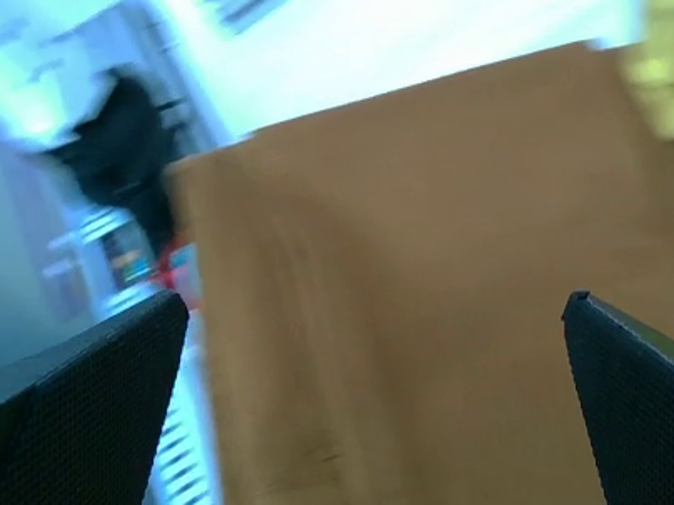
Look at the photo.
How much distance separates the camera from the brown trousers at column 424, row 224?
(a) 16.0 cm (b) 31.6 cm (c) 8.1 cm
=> (b) 31.6 cm
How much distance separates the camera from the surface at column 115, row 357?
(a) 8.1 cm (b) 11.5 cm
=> (b) 11.5 cm
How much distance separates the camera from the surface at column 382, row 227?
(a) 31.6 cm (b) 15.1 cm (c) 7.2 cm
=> (a) 31.6 cm
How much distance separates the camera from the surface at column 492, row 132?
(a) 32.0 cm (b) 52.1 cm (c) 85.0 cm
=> (a) 32.0 cm
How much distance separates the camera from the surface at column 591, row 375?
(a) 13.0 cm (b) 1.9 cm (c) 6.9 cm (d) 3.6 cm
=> (a) 13.0 cm
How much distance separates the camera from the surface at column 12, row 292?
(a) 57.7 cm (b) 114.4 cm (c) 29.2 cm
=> (a) 57.7 cm
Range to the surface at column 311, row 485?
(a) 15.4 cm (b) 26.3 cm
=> (b) 26.3 cm
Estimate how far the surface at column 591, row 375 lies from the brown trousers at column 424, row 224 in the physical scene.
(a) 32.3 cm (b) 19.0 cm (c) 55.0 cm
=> (b) 19.0 cm
